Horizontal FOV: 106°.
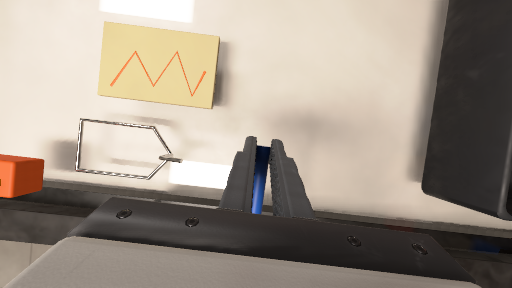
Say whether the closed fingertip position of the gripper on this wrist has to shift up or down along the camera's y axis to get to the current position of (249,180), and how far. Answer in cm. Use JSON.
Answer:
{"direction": "down", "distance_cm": 1.8}

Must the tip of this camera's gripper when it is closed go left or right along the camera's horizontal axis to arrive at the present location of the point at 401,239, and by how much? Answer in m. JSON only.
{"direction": "right", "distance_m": 0.048}

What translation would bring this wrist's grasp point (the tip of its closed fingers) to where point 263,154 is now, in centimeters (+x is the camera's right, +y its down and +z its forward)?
(0.0, 0.6, -1.1)

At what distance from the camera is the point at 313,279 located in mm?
54

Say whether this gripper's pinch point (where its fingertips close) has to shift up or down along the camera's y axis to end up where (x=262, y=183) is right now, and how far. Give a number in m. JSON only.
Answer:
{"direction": "down", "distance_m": 0.036}

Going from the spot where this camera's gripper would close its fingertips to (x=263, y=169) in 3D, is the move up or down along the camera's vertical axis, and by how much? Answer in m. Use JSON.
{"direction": "down", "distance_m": 0.022}

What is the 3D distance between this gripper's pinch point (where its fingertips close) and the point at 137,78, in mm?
313

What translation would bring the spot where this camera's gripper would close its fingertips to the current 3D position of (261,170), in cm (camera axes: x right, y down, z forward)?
(-0.2, 2.3, -1.0)

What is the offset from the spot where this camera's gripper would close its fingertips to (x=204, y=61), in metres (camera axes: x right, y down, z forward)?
(-0.106, -0.163, 0.164)

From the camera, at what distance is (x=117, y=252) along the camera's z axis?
54mm

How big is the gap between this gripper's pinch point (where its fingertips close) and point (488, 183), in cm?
35.0

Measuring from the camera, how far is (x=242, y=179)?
0.391 ft

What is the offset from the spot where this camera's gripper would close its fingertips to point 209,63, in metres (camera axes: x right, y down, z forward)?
(-0.097, -0.159, 0.164)

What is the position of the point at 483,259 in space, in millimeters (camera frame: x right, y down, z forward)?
(447, 227, 380)

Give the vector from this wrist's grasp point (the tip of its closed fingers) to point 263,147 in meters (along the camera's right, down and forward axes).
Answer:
(0.000, -0.001, -0.011)

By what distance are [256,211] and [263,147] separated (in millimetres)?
67

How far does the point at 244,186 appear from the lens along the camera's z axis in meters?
0.11

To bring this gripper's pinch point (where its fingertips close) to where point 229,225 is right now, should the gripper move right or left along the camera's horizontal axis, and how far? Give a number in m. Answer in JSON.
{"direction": "left", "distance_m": 0.017}
